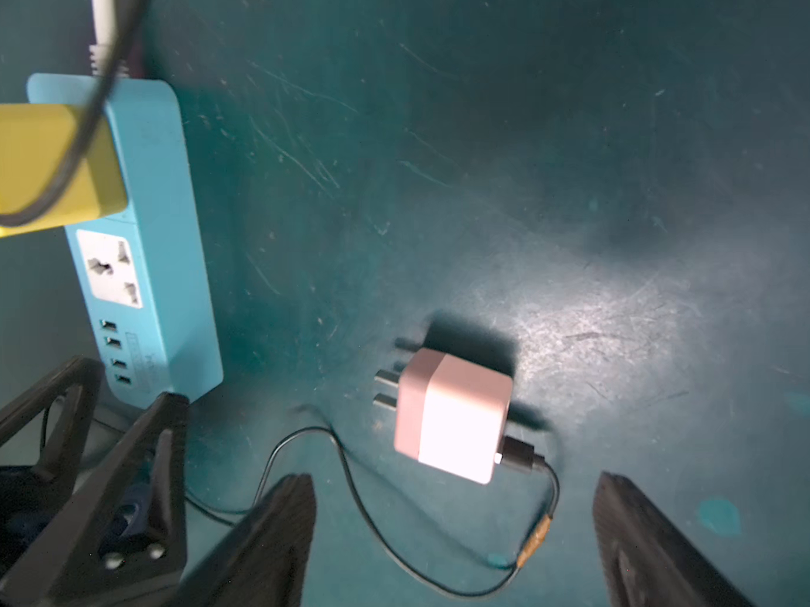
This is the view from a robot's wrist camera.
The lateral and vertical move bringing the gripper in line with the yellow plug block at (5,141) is 15.4 centimetres left and 6.6 centimetres up.
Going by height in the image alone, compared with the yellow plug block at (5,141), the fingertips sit lower.
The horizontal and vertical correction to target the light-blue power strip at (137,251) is 14.3 centimetres left and 1.6 centimetres up.
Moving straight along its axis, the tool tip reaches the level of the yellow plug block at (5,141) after 7.9 centimetres.
